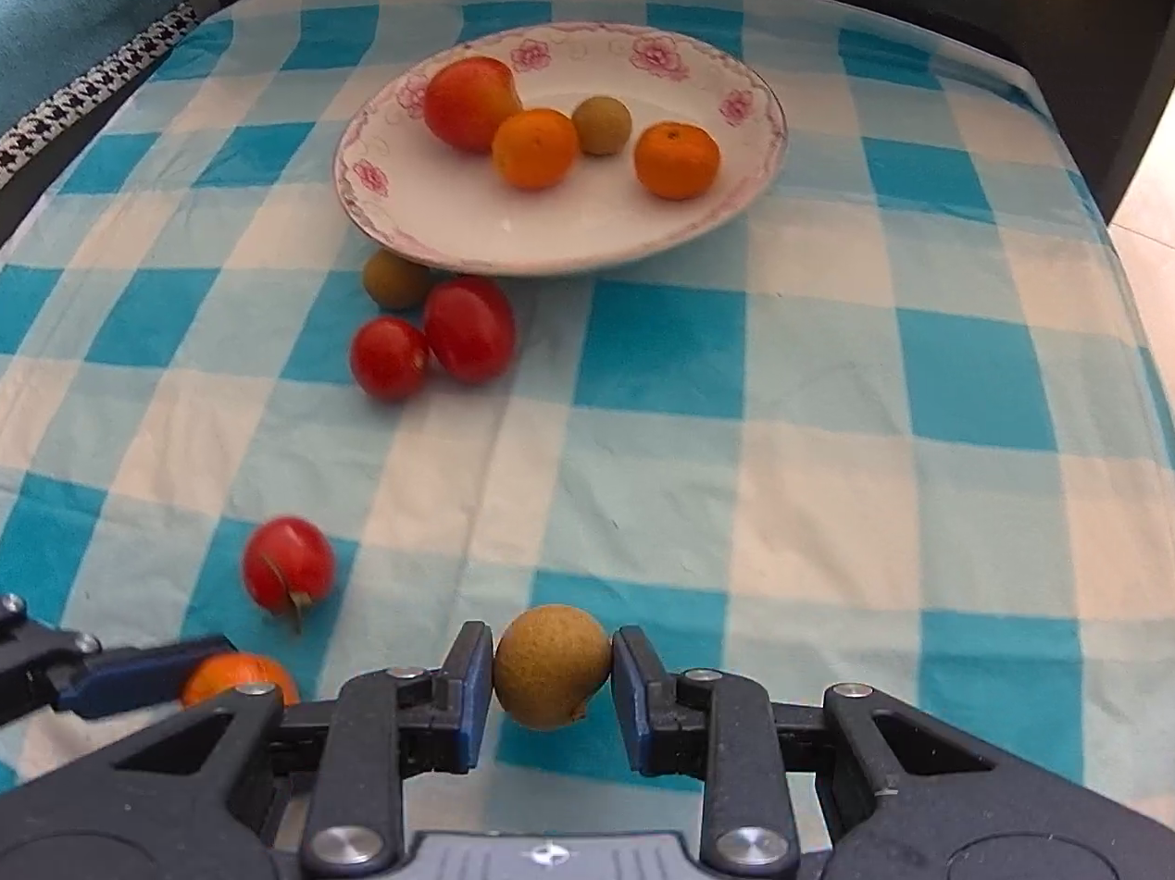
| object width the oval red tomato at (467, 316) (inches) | 1.2 |
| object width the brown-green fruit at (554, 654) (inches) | 0.8 |
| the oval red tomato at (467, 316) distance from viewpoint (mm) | 216 |
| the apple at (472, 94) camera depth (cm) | 25.4 |
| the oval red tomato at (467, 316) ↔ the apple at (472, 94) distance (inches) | 4.5 |
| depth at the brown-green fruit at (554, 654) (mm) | 131 |
